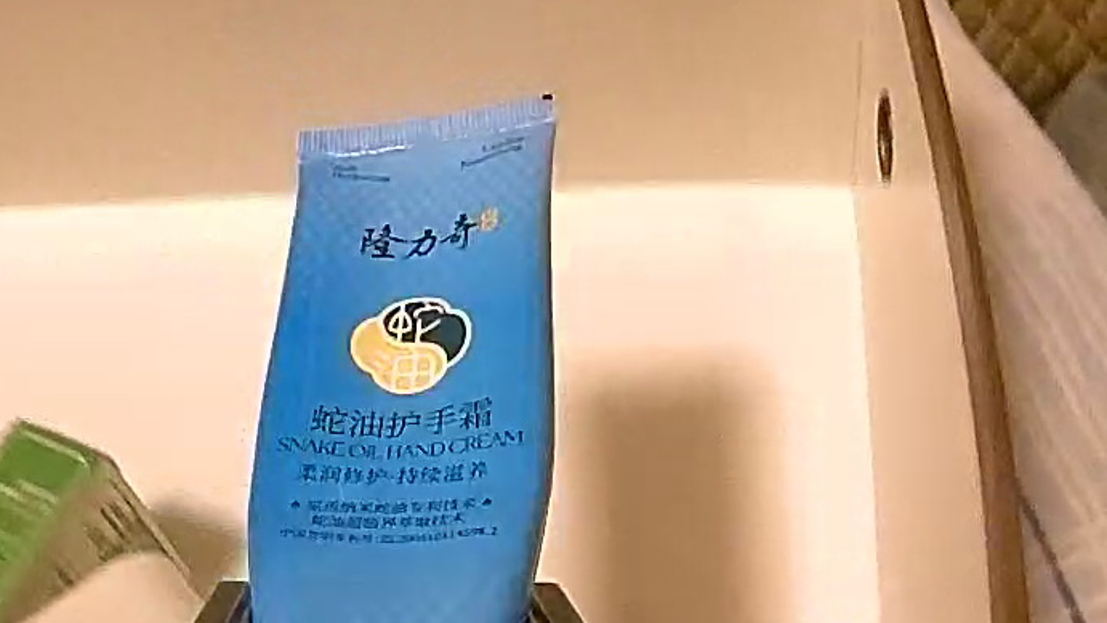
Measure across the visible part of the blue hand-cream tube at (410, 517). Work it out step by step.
Physical size ≈ 3.5 cm
Opposite edges: (250, 509), (542, 525)
Size in pixels = √((542 − 250)² + (525 − 509)²) = 292 px
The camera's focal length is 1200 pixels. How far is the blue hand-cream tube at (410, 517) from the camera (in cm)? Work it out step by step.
Depth = focal length × physical size / size in pixels = 1200 × 3.5 / 292 = 14.4 cm
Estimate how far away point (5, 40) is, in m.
0.34
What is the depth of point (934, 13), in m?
0.37
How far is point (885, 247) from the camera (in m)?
0.26
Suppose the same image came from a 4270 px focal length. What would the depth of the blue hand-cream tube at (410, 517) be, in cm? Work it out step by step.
Depth = focal length × physical size / size in pixels = 4270 × 3.5 / 292 = 51.2 cm
